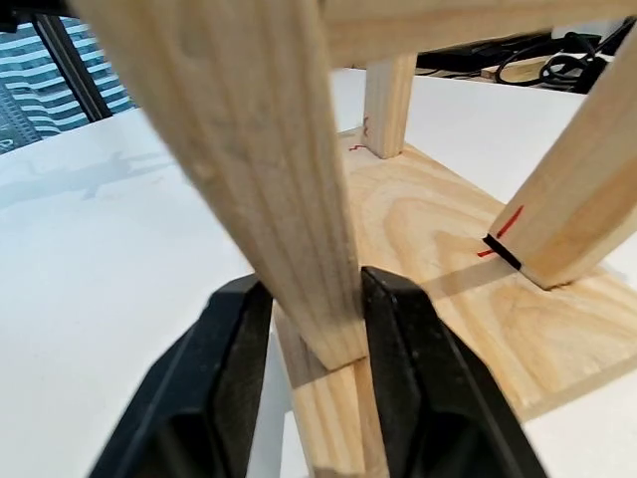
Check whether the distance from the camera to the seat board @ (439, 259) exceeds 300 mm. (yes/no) No
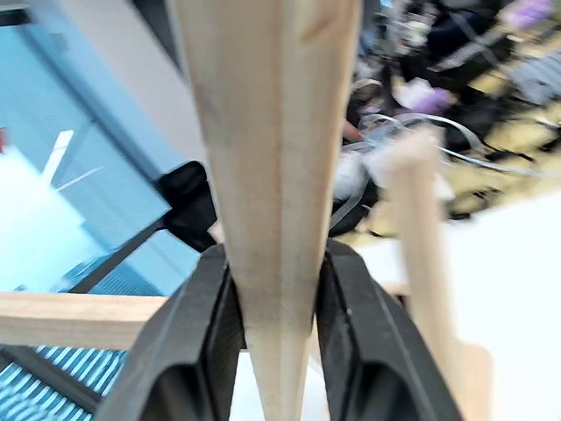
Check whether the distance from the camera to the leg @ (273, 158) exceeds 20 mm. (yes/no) Yes
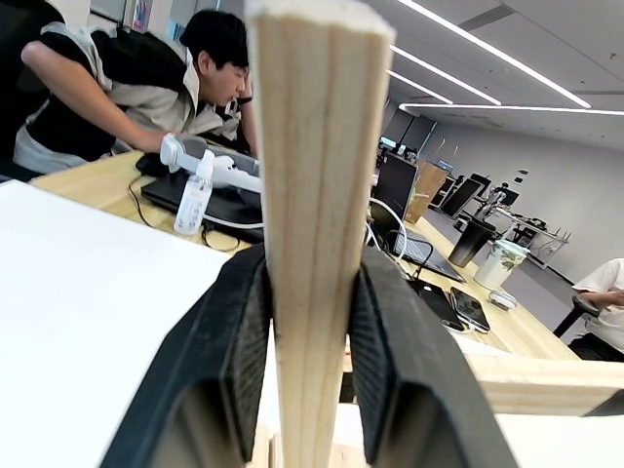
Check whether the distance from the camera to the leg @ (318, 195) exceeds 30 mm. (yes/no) Yes
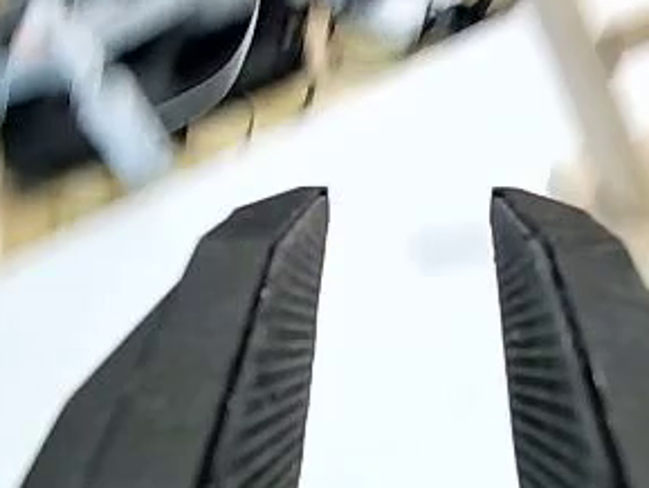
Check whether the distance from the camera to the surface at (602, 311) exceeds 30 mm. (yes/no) Yes
